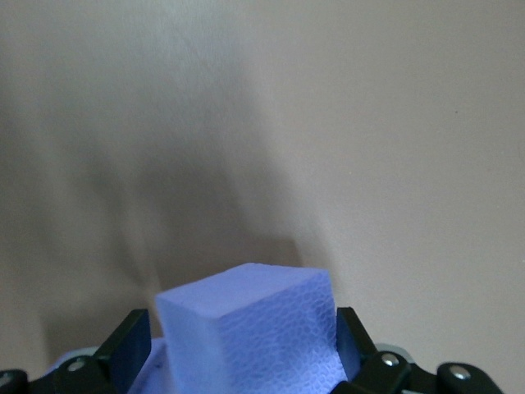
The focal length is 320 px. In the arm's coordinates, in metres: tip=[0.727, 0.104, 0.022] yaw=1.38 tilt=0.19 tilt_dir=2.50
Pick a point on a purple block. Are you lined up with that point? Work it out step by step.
Purple block: at (255, 328)
Going straight down, the gripper lands at: (243, 313)
Gap right in the image ≈ 0.004 m
Gap up in the image ≈ 0.008 m, ignoring height (the point only appears below the landing spot because of the viewpoint)
Image right, in the arm's axes = (cos(yaw), sin(yaw)) = (cos(1.38), sin(1.38)) = (0.190, 0.982)
Image up, in the arm's axes = (-sin(yaw), cos(yaw)) = (-0.982, 0.190)
Move = gap right · image right + gap up · image up = 0.004 · (0.190, 0.982) + 0.008 · (-0.982, 0.190) = (-0.007, 0.005) m
Target = tip + move = (0.727, 0.104) + (-0.007, 0.005) = (0.720, 0.109) m
Distance to move = √((-0.007)² + 0.005²) = 0.009 m
Lined up (within 0.02 m)? 0.009 < 0.02, so yes
